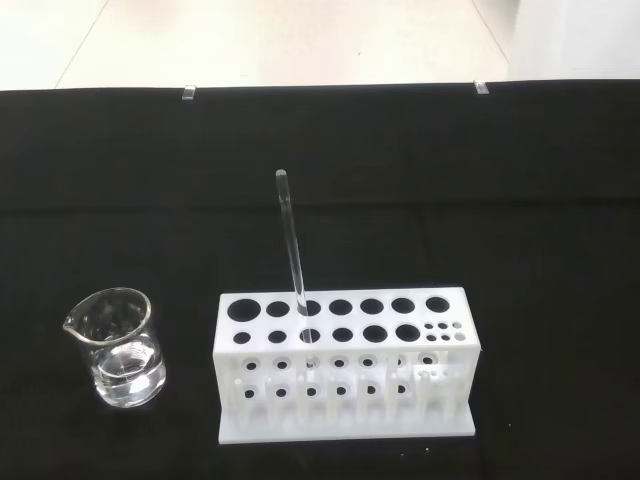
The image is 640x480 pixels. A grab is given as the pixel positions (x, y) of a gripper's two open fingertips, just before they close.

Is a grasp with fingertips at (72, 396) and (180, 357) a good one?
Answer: No

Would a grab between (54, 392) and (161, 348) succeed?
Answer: No

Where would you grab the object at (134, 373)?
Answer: [[62, 354], [164, 318]]

